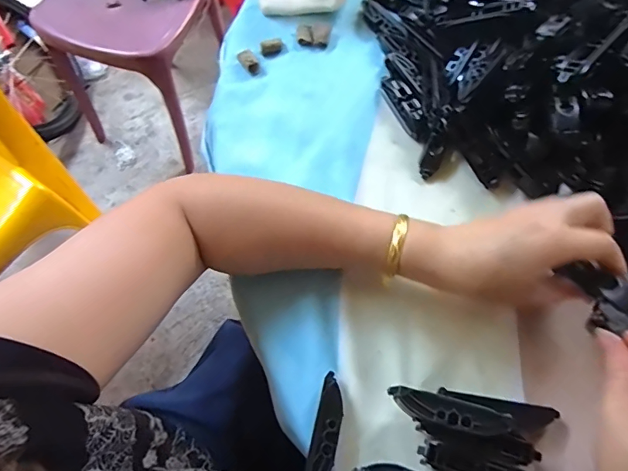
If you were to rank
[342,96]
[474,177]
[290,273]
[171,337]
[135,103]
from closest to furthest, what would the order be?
[290,273] → [474,177] → [342,96] → [171,337] → [135,103]

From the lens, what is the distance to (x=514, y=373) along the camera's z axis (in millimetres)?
332

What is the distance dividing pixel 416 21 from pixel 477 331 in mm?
311

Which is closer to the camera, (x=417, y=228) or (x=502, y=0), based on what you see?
(x=417, y=228)

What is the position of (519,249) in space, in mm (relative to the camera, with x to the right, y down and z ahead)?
(133, 9, 293)

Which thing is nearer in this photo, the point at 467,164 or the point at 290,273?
the point at 290,273

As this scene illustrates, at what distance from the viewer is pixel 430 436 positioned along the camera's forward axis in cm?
31.1

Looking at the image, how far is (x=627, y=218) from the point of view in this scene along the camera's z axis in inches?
14.22

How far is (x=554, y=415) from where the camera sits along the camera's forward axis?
30.9cm

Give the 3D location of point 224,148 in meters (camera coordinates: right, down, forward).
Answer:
(-0.087, -0.084, 0.439)

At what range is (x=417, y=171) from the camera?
415 millimetres

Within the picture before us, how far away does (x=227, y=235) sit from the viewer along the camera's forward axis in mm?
333

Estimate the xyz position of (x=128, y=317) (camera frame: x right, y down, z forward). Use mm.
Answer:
(-123, 54, 300)

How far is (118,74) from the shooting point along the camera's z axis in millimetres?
1708

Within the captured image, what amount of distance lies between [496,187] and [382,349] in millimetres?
178

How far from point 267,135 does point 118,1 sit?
1.014 metres

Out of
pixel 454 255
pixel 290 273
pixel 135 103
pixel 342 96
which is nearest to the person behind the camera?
pixel 454 255

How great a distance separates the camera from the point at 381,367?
0.341 metres

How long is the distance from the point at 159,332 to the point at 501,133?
1.044 meters

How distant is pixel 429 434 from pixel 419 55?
0.350 m

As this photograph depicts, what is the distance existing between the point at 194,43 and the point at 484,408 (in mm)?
1571

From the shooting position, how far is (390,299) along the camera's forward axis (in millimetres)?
362

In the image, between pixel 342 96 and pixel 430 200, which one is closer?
pixel 430 200
